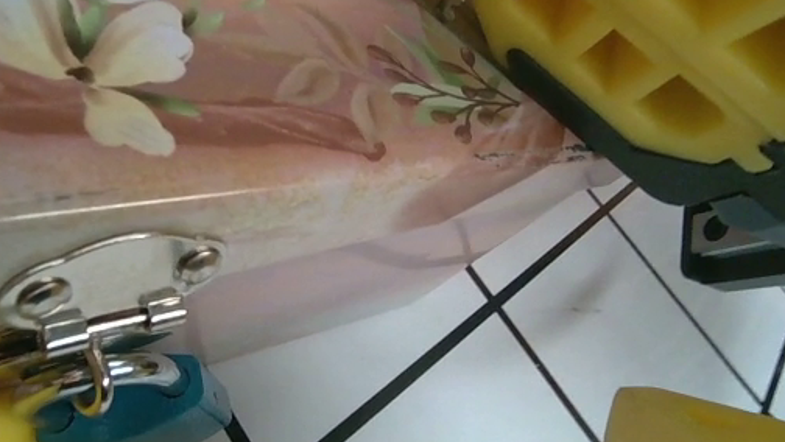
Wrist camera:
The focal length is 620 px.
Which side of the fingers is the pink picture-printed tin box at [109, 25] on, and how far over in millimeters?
25 to the left
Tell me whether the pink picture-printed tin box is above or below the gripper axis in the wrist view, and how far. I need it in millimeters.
59 up
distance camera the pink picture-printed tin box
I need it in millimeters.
67
